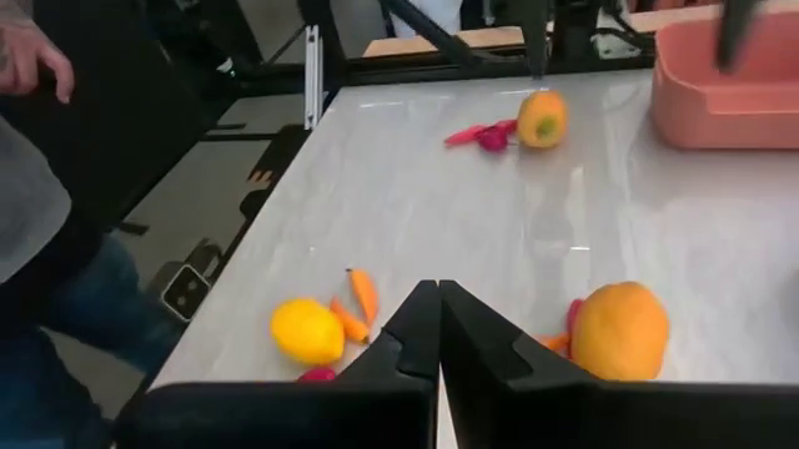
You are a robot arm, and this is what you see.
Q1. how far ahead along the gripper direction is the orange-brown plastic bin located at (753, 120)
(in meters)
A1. Around 0.287 m

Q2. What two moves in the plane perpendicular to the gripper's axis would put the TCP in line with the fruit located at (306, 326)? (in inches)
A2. Left 3.2 in, then down 4.9 in

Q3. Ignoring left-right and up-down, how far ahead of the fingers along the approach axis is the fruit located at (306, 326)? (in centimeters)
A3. Around 16.7 cm

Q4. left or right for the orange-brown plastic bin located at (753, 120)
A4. Right

